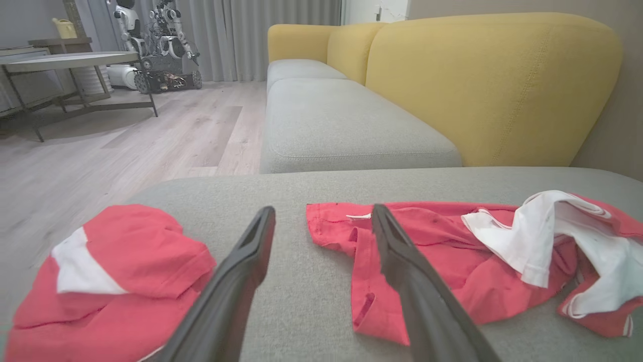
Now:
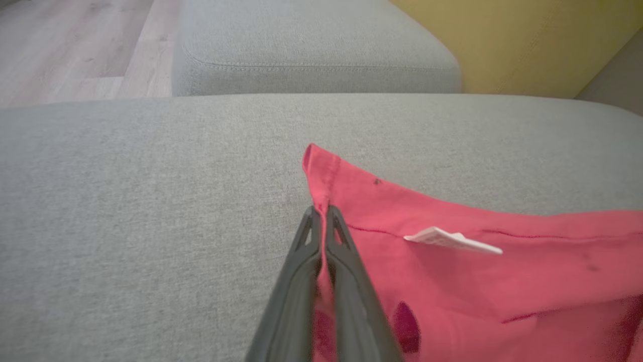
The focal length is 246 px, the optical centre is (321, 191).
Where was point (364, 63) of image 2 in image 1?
[381, 152]
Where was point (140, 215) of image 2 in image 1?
hidden
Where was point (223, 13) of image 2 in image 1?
[294, 129]
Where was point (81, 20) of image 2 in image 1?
[190, 129]
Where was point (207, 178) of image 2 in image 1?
[292, 203]
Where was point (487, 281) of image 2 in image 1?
[411, 235]
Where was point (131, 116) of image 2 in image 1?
[254, 181]
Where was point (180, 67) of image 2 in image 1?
[268, 159]
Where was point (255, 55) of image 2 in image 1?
[312, 151]
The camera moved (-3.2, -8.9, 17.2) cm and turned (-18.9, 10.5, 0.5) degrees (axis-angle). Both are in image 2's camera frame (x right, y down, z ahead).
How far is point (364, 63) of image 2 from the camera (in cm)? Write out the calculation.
Match in image 1: (381, 152)
Lens distortion: small
With the camera's turn undone = (381, 152) rotated by (18.9, -10.5, -0.5) degrees = (338, 63)
Disparity in x = 338 - 364 = -26 px
Pixels from centre = 338 - 321 = 17 px
Depth = (focal length * move right - pixels from centre * move ahead) / disparity = (246 * (-3.2) - 17 * 17.2) / (-26) = (-787.2 - 292.4) / (-26) = -1079.6 / (-26) = 41.5 cm
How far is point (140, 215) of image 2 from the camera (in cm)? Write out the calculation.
Match in image 1: hidden, so can't triangulate
Estimated depth ≈ 13.8 cm
